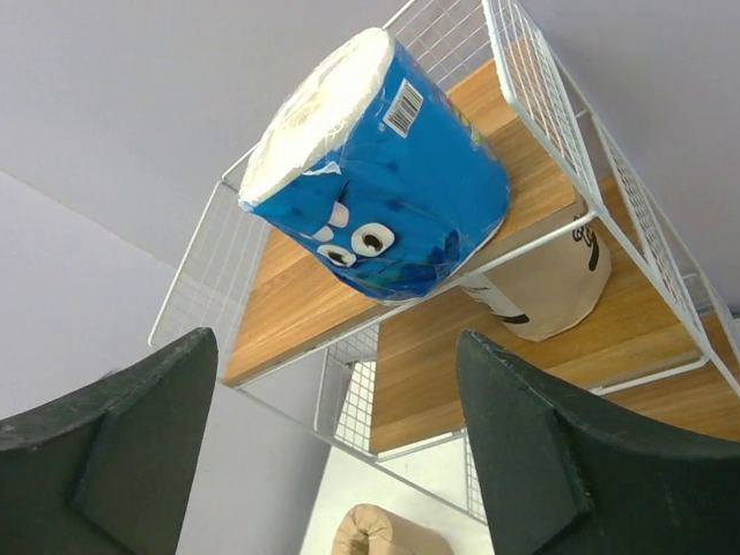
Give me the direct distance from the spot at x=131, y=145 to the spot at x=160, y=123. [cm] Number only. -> 7.0
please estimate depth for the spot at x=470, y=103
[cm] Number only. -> 35.6
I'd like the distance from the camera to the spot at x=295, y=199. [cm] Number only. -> 22.9
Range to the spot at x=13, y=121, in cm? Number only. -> 60.2
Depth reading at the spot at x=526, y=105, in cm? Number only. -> 21.0
